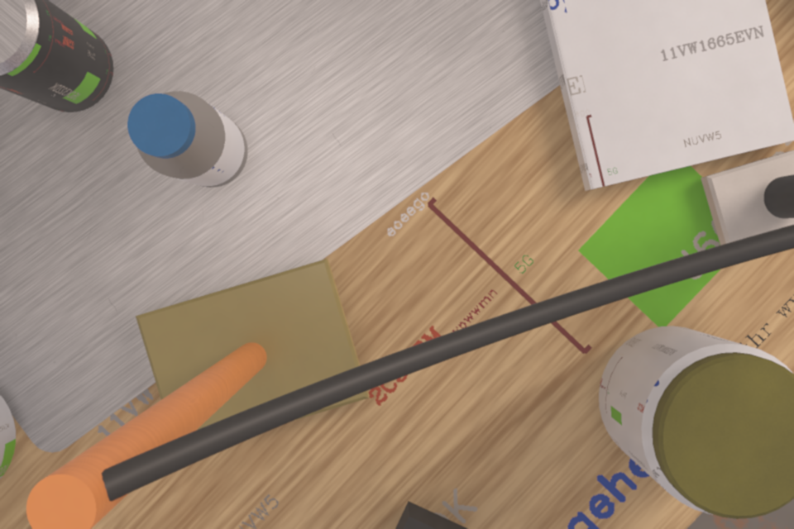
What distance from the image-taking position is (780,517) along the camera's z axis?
122.3 centimetres

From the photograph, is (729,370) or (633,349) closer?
(729,370)

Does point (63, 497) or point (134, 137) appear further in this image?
point (134, 137)

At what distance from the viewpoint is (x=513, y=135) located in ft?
1.98

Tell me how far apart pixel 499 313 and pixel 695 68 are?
18.8 cm

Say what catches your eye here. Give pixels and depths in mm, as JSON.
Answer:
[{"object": "jar", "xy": [704, 419], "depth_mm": 476}]

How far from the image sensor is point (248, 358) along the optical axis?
0.53 metres

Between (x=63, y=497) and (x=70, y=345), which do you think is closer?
(x=63, y=497)

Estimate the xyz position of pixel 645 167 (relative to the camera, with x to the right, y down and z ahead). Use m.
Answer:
(0.148, -0.058, 0.585)

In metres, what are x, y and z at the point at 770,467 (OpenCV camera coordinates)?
(0.181, 0.098, 0.477)

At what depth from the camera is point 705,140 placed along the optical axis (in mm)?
584

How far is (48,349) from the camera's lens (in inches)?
23.84

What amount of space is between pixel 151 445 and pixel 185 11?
359mm

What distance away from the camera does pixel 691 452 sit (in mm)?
477

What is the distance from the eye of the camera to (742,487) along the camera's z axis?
0.48 meters

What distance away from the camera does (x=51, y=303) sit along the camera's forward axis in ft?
1.98

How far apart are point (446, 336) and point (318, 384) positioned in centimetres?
5.3

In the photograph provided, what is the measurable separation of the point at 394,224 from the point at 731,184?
20.4 centimetres
